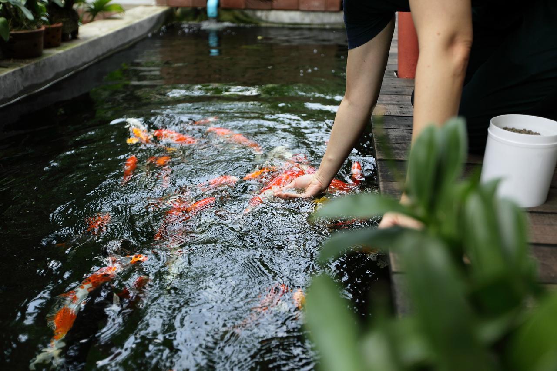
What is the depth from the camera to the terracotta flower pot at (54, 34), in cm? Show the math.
Edge pixels: (53, 24), (53, 47)
Real size across the view ≈ 28.4 cm
Size in pixels = 47 − 24 = 23 px
Focal length ≈ 450 px
Depth = focal length × real size ÷ size in pixels = 450 × 28.4 ÷ 23 = 555.7 cm
